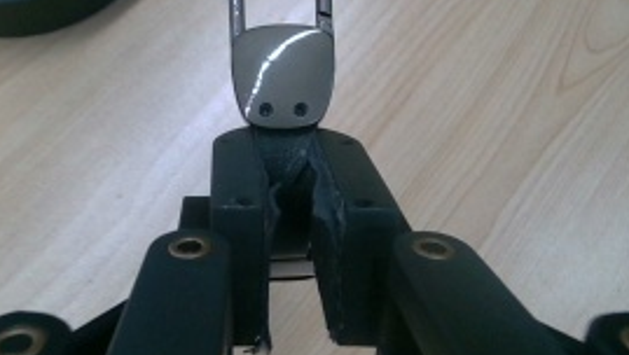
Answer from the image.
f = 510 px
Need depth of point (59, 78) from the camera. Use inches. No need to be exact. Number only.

9

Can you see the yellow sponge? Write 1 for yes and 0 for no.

0

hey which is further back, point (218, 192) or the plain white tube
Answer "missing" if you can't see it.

missing

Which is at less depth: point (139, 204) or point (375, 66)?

point (139, 204)

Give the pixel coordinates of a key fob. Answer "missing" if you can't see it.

(286, 64)

